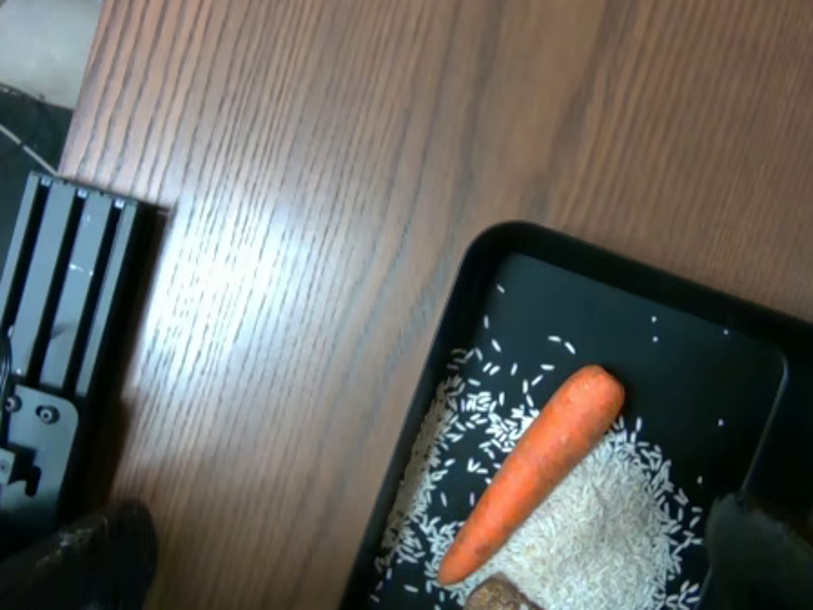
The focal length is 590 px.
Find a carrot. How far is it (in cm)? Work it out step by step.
Pixel: (567, 429)
Endpoints: (441, 583), (610, 376)
Size in pixels = sqrt((610 - 441)^2 + (583 - 376)^2) = 267 px
True size: about 13.6 cm
Distance from the camera = focal length * true size / size in pixels = 590 * 13.6 / 267 = 30.1 cm
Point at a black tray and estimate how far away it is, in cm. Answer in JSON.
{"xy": [715, 362], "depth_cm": 29.8}
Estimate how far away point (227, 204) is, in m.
0.306
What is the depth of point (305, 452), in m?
0.312
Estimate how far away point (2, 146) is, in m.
1.070
